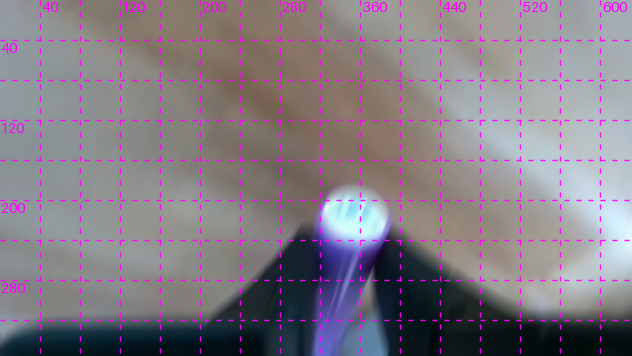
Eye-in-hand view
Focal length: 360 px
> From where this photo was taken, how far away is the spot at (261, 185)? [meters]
0.112 m
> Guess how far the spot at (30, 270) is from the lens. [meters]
0.122 m
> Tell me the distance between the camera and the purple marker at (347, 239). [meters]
0.090 m
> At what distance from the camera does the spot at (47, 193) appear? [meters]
0.102 m
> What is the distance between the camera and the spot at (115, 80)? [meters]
0.084 m
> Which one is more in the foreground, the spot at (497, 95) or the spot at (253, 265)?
The spot at (497, 95)
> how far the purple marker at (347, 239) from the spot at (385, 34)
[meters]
0.050 m
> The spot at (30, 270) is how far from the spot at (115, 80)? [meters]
0.084 m
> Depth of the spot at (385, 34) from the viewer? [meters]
0.087 m
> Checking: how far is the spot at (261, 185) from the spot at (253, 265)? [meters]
0.041 m
